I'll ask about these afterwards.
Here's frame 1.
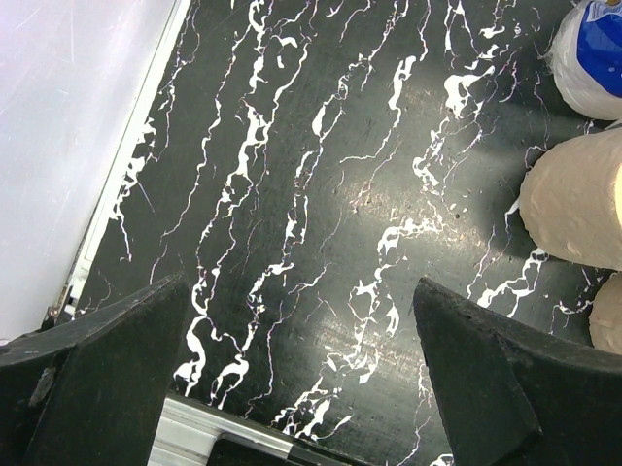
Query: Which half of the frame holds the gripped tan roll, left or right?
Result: right
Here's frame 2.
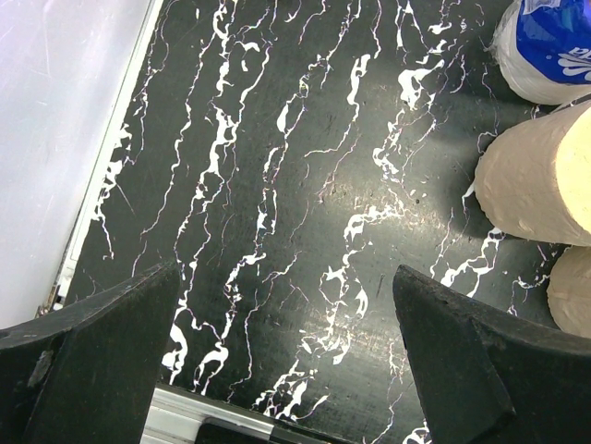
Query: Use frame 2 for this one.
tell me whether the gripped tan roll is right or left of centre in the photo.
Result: right
